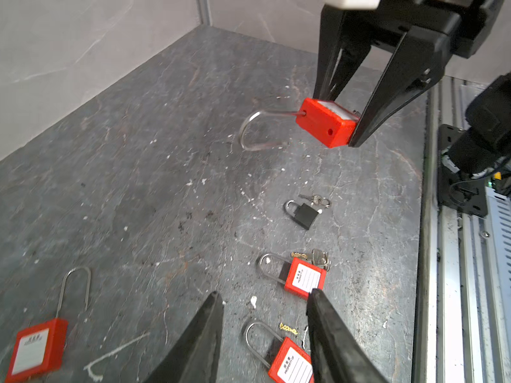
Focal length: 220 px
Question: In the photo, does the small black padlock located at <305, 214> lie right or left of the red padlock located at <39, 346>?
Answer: right

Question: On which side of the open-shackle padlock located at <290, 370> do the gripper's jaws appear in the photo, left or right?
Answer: left

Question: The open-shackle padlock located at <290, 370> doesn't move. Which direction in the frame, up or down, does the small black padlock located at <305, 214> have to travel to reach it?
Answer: down

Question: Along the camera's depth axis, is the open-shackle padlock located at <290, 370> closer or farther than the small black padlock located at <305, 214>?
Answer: closer

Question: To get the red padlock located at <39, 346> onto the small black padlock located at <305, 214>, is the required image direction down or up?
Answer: up

